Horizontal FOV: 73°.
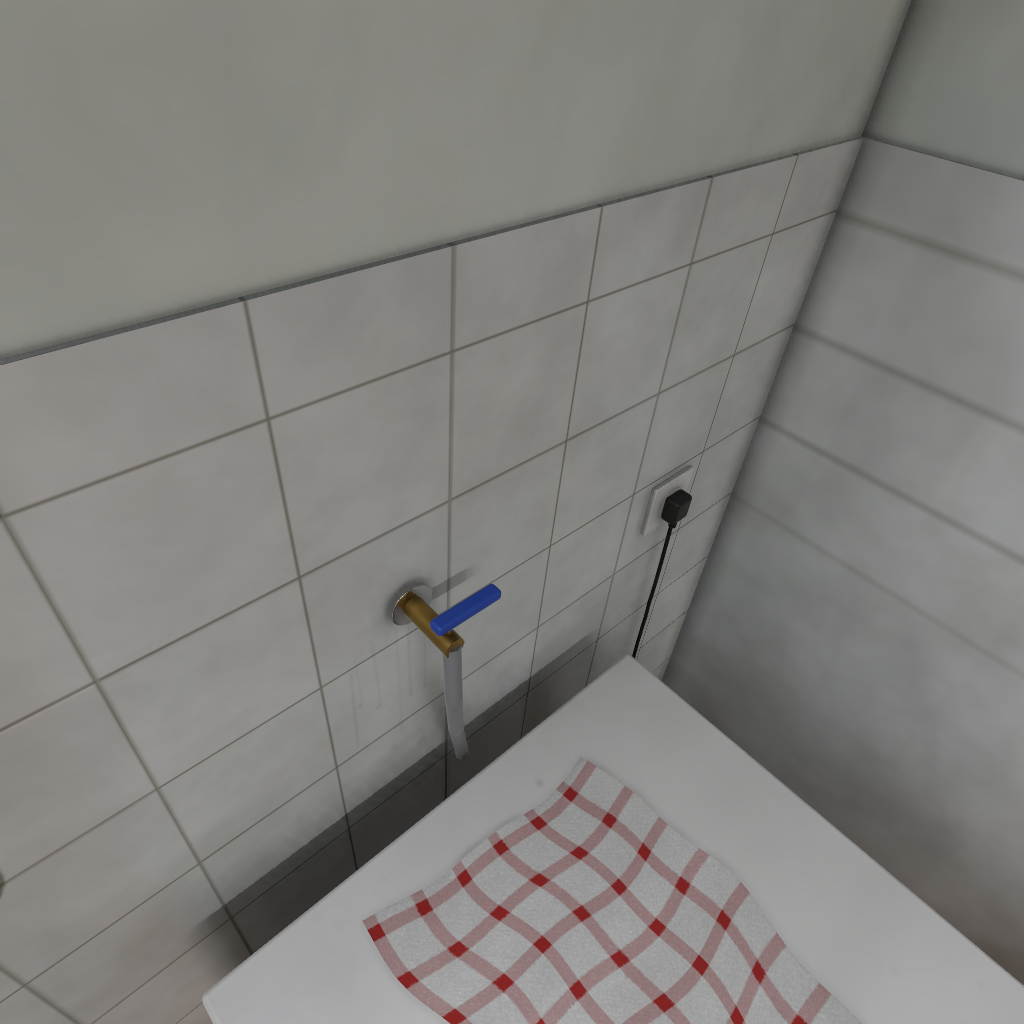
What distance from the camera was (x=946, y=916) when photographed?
1.176 m

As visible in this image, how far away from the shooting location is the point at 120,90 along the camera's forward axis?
304mm

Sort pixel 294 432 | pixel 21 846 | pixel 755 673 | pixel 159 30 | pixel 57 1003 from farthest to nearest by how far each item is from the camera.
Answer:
pixel 755 673 → pixel 57 1003 → pixel 21 846 → pixel 294 432 → pixel 159 30

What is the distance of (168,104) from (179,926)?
0.737 m

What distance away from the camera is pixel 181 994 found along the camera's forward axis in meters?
0.780

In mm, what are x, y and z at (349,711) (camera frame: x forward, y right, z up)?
(699, -164, -201)

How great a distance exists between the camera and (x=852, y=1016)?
650 millimetres

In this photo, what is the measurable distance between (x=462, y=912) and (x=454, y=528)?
0.386 meters

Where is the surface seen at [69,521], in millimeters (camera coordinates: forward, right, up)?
(389, -248, -5)

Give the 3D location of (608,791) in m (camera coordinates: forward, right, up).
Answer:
(0.795, 0.111, -0.321)

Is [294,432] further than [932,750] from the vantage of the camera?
No

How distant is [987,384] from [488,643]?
65.1 centimetres

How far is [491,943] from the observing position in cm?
67.4

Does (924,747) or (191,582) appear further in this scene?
(924,747)

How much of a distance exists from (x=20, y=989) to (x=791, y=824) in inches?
29.81

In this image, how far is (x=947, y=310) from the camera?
79.6cm

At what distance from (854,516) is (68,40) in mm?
997

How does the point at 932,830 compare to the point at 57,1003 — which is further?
the point at 932,830

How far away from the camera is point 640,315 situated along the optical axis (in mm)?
671

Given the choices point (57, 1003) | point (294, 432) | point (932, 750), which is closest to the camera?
point (294, 432)

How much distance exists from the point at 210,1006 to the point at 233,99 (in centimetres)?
71.7

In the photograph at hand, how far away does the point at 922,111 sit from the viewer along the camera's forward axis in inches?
29.17

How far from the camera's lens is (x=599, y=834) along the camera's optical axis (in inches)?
29.89
